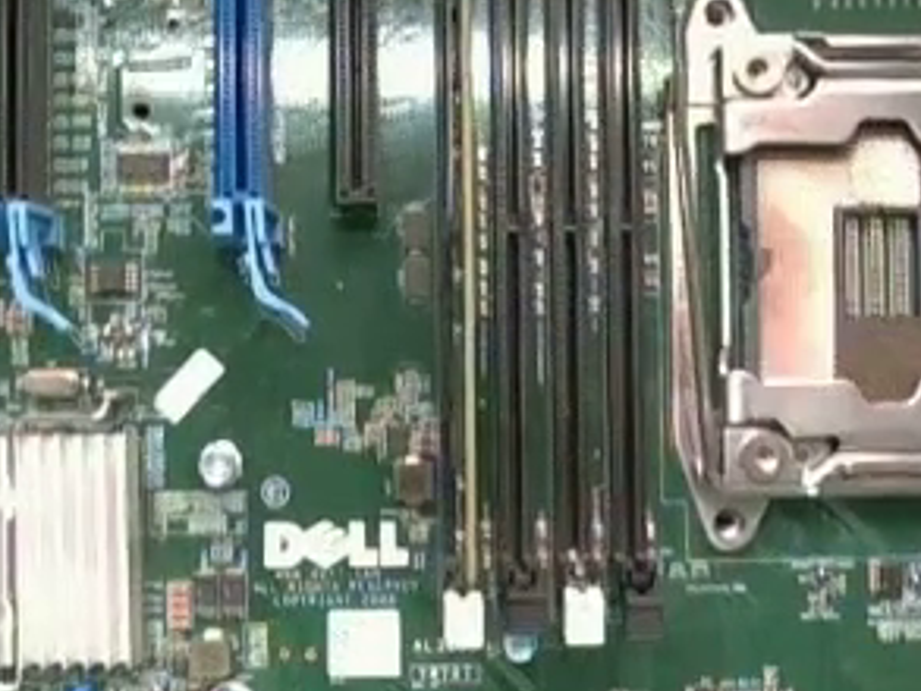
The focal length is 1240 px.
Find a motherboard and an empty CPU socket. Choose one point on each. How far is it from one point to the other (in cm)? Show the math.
Motherboard: at (341, 544), depth ≈ 22.6 cm
Empty CPU socket: at (878, 271), depth ≈ 22.5 cm
Difference across the image ≈ 11.0 cm
Depth difference = 22.6 − 22.5 = 0.1 cm
Distance = √(difference across the image² + depth difference²) = √(11.0² + 0.1²) = 11.0 cm
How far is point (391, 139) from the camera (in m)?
0.23
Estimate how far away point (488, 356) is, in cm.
22.5
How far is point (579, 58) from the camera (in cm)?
22.6
